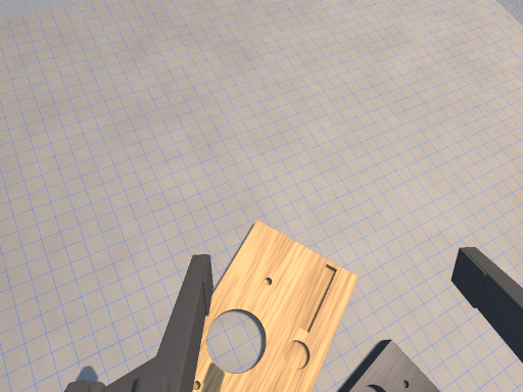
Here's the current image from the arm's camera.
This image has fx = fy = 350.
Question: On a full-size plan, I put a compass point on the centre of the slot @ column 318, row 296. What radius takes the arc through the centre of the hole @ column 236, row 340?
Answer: about 9 cm

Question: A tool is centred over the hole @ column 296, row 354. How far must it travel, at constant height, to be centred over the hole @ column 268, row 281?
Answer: about 7 cm

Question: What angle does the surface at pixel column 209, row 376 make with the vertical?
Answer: about 90 degrees

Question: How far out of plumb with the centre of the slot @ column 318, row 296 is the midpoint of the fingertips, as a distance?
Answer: about 6 cm

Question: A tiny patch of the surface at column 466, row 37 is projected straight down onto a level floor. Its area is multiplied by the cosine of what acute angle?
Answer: about 0 degrees

